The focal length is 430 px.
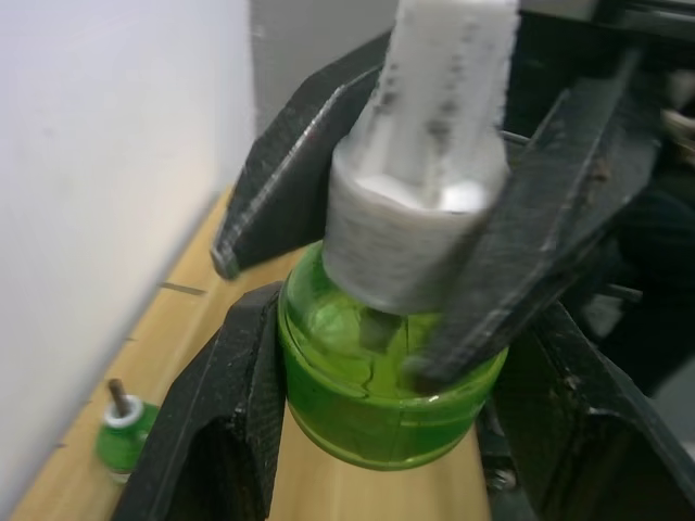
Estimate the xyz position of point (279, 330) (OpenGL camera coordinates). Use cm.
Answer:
(-1.1, -1.2, -7.3)

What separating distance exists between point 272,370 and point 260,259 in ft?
0.062

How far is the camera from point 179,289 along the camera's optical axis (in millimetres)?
409

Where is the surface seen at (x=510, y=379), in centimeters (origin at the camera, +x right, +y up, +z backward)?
(2.8, -2.1, -7.3)

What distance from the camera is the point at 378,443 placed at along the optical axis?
7.0 centimetres

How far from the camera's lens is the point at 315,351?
2.62 inches

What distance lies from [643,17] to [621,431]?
77mm

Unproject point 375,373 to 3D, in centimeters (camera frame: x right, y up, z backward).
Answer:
(0.4, -1.7, -6.4)

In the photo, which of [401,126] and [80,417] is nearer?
[401,126]

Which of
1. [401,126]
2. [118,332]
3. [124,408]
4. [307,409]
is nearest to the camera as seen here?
[401,126]

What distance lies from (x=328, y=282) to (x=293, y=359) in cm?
1.4

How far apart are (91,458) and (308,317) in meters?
0.287

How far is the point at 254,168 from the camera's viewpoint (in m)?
0.062

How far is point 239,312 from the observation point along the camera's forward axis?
0.074m

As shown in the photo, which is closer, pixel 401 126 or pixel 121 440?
pixel 401 126

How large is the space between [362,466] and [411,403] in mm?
21

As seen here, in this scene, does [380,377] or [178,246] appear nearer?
[380,377]

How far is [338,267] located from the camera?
6.1 centimetres

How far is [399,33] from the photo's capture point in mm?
50

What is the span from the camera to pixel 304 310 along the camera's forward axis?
0.068 m

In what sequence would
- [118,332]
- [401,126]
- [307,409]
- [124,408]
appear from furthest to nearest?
[118,332], [124,408], [307,409], [401,126]

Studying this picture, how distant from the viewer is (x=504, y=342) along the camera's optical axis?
60 mm

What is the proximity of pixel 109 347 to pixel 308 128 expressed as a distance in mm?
373
